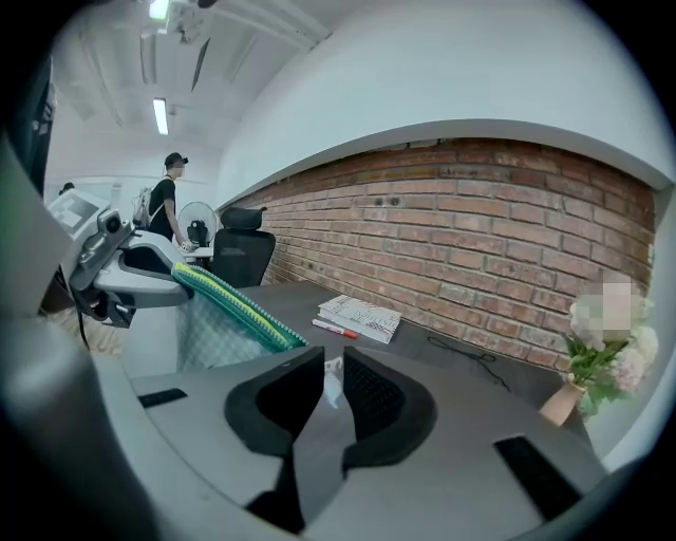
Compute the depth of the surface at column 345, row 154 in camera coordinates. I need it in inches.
25.9
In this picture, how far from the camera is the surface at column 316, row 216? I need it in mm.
898
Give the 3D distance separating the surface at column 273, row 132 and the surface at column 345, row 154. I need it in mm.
907
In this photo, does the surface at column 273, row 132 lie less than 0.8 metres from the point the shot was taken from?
No.
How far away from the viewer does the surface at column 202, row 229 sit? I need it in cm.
267.7
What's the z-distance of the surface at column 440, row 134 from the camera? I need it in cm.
37.5
